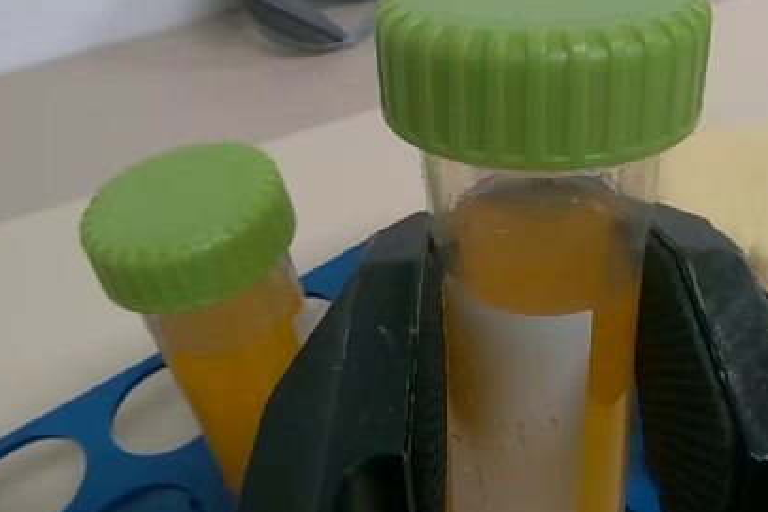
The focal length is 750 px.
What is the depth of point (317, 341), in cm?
6.9
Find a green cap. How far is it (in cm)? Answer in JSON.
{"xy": [521, 63], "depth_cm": 6.4}
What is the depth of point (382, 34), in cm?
7.4
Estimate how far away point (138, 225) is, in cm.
12.1
